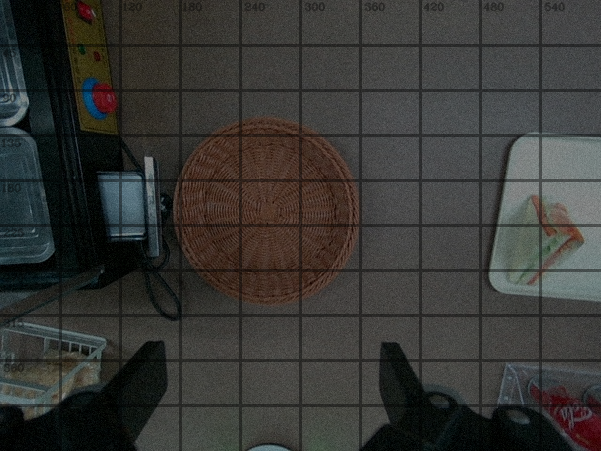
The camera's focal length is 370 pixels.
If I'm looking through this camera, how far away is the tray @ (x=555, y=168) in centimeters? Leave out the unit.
58.1
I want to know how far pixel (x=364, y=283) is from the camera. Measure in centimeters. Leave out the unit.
63.5
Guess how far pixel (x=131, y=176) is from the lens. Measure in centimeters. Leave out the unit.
56.5
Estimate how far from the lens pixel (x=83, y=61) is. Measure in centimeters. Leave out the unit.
50.8
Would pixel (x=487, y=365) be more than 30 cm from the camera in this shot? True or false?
True.
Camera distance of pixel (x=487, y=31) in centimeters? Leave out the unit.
55.2
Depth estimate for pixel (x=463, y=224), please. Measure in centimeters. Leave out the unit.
60.7
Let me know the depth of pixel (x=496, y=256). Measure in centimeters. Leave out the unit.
60.9
